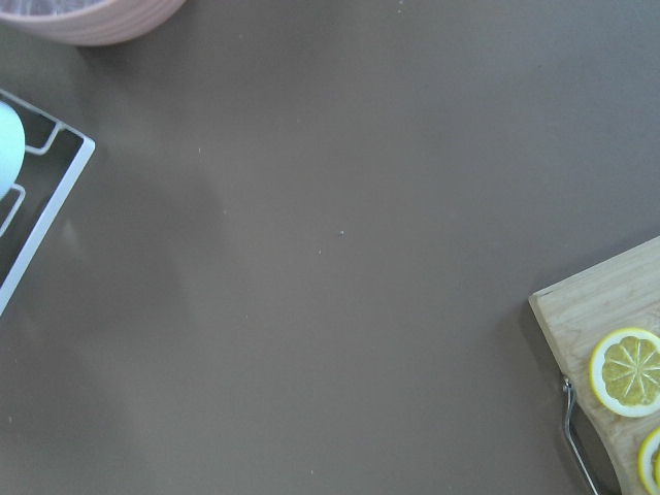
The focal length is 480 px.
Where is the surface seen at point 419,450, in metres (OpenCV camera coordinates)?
(0.063, 0.142, 0.340)

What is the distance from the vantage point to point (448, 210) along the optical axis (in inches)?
13.99

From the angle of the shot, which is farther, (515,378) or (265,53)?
(265,53)

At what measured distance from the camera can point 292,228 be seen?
0.36 meters

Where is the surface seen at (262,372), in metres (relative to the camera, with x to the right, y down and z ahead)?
(-0.049, 0.089, 0.349)

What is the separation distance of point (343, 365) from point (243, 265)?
104 mm

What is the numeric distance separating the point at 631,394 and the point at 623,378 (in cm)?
1.1

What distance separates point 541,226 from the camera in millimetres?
352

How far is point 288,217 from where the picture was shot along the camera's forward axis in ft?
1.18

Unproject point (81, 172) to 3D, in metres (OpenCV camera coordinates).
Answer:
(-0.191, -0.060, 0.368)

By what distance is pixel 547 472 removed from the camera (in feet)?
1.10

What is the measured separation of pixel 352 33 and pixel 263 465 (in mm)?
329

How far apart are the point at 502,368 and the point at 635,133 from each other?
0.662 feet

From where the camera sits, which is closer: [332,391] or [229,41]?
[332,391]

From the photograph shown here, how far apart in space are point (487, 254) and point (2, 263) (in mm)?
364

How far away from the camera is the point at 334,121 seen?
0.36 m

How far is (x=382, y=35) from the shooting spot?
370mm

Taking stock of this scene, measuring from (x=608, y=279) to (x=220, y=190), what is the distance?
28.5 centimetres

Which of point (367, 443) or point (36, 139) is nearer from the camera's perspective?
point (367, 443)

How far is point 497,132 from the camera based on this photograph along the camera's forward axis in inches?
14.17

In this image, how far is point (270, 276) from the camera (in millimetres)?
355
